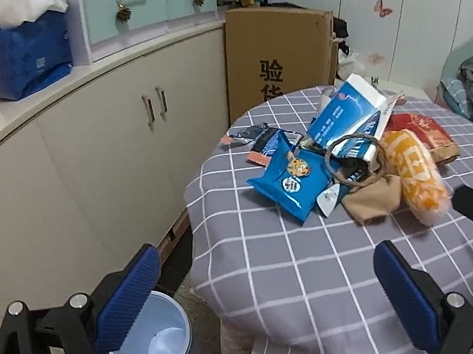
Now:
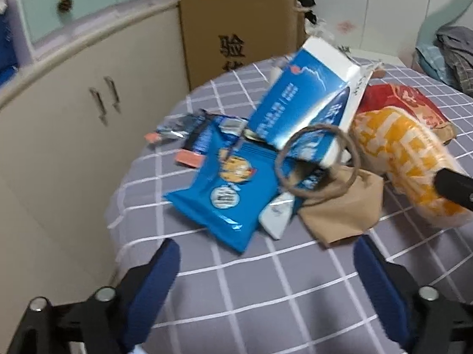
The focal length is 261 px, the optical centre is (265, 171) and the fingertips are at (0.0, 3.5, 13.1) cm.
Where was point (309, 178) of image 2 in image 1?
[353, 174]
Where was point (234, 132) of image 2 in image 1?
[292, 142]
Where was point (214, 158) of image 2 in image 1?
[282, 157]
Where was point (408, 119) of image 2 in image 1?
[412, 139]
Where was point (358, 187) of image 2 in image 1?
[383, 183]
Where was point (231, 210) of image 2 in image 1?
[295, 194]
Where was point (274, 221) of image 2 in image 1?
[325, 204]
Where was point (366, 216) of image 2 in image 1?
[390, 201]
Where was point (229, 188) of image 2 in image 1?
[293, 179]
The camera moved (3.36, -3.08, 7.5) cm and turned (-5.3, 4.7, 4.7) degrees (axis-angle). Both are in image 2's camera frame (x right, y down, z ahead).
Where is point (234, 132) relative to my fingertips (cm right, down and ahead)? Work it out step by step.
Match in image 1: (292, 142)
Lens distortion: small
With the camera's turn undone = (292, 142) rotated by (5.3, -4.7, -4.7) degrees = (267, 116)
Shift in x = 267 - 234 = 33 px
Pixels from centre = 267 - 265 = 2 px
Depth = (focal length * move right - pixels from centre * move ahead) / shift = (261 * 3.36 - 2 * 7.5) / 33 = (876.96 - 15) / 33 = 861.96 / 33 = 26.1 cm
Right of the camera = (x - centre x) * depth / focal length = (234 - 265) * 26.1 / 261 = -3.1 cm
Down from the camera = (y - centre y) * depth / focal length = (132 - 171) * 26.1 / 261 = -3.9 cm
From the fingertips = (right, down, depth) - fingertips = (-3.1, -3.9, 26.1) - (0.0, 3.5, 13.1) = (-3.1, -7.4, 13.0) cm
Would closing now pinch that exact spot? no
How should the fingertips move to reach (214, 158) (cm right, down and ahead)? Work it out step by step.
Match in image 1: (282, 157)
Lens distortion: small
With the camera's turn undone = (282, 157) rotated by (5.3, -4.7, -4.7) degrees = (258, 132)
Shift in x = 258 - 214 = 44 px
Pixels from centre = 258 - 265 = -7 px
Depth = (focal length * move right - pixels from centre * move ahead) / shift = (261 * 3.36 - (-7) * 7.5) / 44 = (876.96 - (-52.5)) / 44 = 929.46 / 44 = 21.1 cm
Right of the camera = (x - centre x) * depth / focal length = (214 - 265) * 21.1 / 261 = -4.1 cm
Down from the camera = (y - centre y) * depth / focal length = (158 - 171) * 21.1 / 261 = -1.1 cm
From the fingertips = (right, down, depth) - fingertips = (-4.1, -1.1, 21.1) - (0.0, 3.5, 13.1) = (-4.1, -4.6, 8.0) cm
Would closing now pinch that exact spot? no
